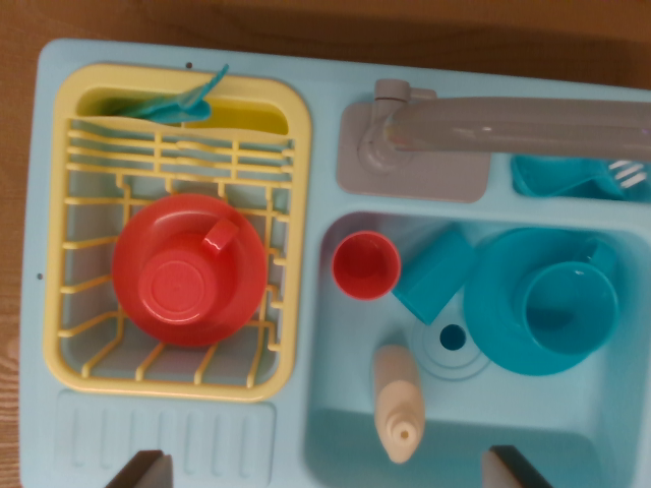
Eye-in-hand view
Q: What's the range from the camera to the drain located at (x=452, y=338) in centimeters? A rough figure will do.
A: It's roughly 43 centimetres from the lens.
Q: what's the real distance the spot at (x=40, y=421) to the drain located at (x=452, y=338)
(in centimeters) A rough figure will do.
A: My estimate is 26 centimetres.
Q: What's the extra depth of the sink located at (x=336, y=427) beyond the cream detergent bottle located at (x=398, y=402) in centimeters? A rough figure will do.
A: I'd say 8 centimetres.
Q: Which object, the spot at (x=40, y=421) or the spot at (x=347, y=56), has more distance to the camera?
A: Looks like the spot at (x=347, y=56).
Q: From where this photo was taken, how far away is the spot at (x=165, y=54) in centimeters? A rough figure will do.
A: 36 centimetres.
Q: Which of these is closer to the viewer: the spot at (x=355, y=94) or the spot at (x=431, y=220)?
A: The closer one is the spot at (x=355, y=94).
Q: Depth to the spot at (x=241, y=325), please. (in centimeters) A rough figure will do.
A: Approximately 40 centimetres.
